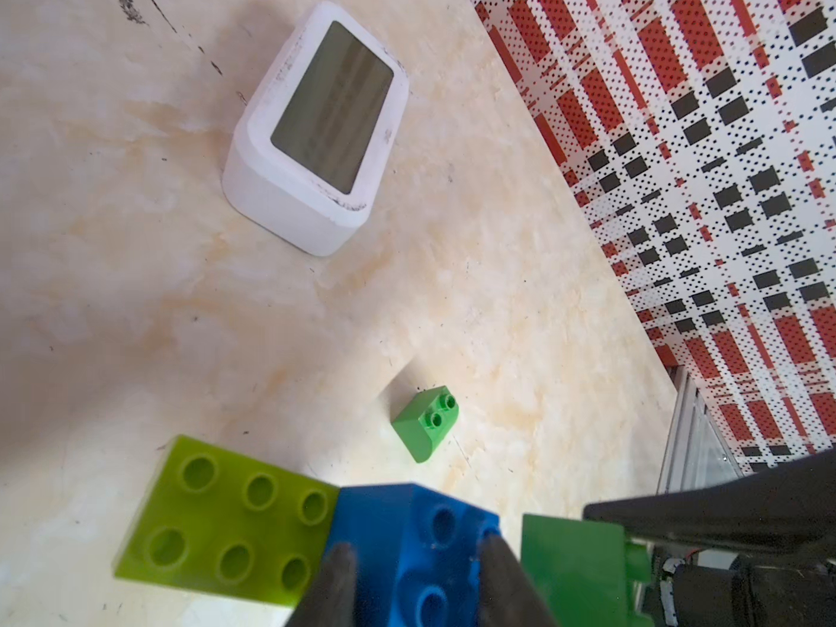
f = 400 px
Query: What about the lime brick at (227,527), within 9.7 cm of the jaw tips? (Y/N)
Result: Y
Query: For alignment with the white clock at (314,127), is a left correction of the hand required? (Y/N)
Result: Y
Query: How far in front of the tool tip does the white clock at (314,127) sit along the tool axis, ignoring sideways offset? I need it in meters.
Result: 0.178 m
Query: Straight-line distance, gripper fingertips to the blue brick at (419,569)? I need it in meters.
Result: 0.006 m
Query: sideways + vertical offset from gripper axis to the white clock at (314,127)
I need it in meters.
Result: 0.054 m left / 0.085 m up
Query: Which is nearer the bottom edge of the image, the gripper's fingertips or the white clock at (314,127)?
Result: the gripper's fingertips
